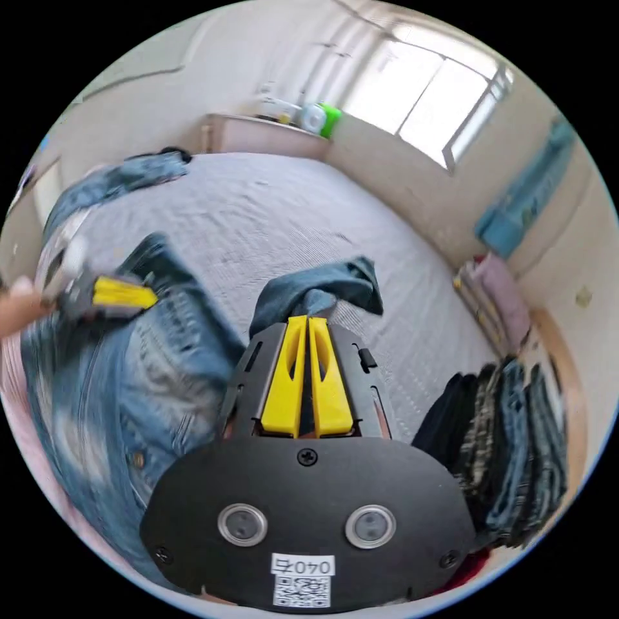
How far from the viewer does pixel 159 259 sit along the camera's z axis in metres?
0.268
